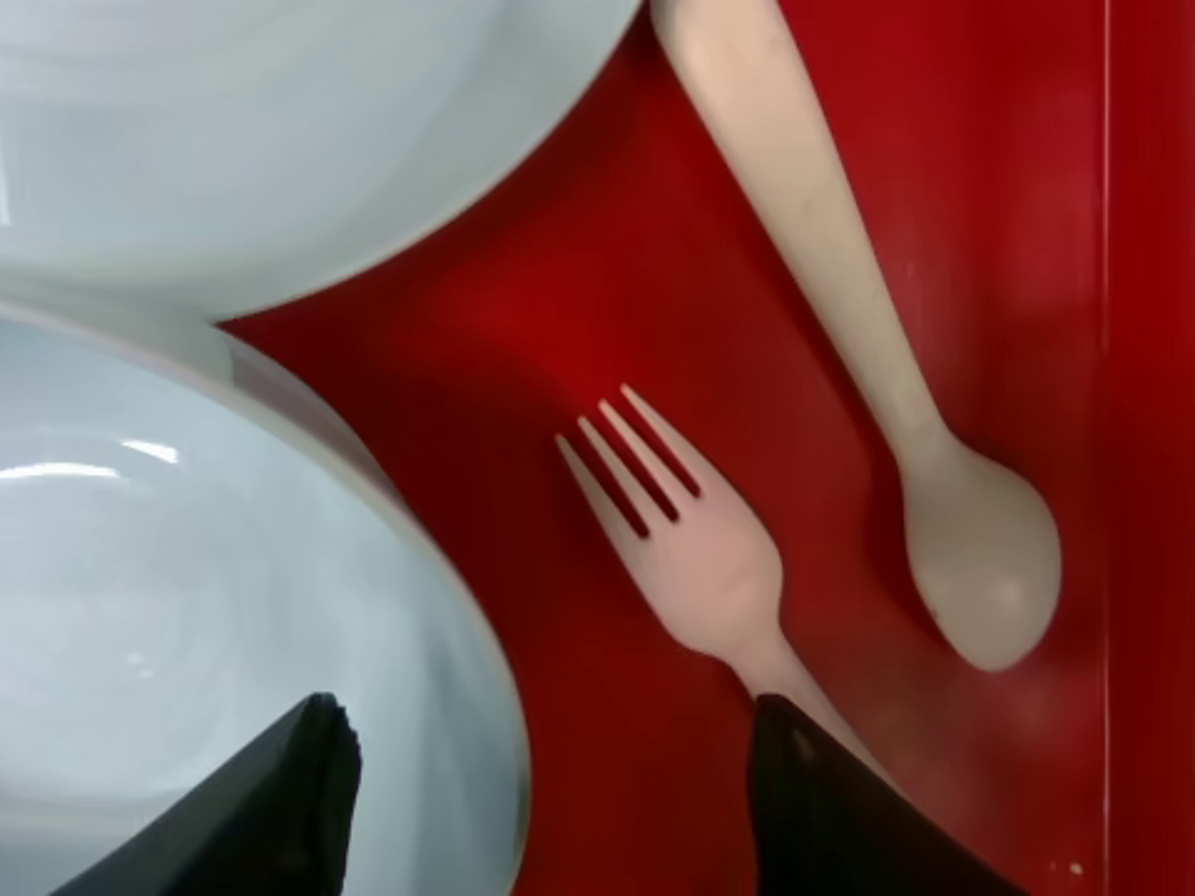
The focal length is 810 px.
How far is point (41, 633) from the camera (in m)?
0.126
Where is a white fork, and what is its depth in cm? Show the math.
Position in the image: (705, 568)
Edges: (676, 636), (779, 567)
Size in pixels = √((779 - 676)² + (636 - 567)²) = 124 px
Physical size ≈ 2.4 cm
Depth = focal length × physical size / size in pixels = 810 × 2.4 / 124 = 15.7 cm
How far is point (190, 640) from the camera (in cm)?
13.0
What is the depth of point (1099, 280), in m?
0.169
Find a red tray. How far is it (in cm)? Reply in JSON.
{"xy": [1031, 115], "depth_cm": 16.0}
